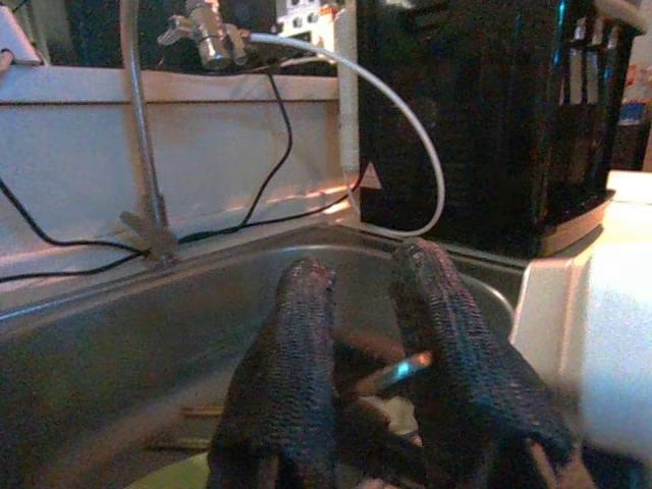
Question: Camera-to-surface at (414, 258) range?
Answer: Around 8.9 cm

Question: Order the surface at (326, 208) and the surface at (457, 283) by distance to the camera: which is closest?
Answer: The surface at (457, 283)

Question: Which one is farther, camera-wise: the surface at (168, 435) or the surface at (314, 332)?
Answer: The surface at (168, 435)

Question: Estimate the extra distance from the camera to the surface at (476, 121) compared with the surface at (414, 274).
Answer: Around 41.3 cm

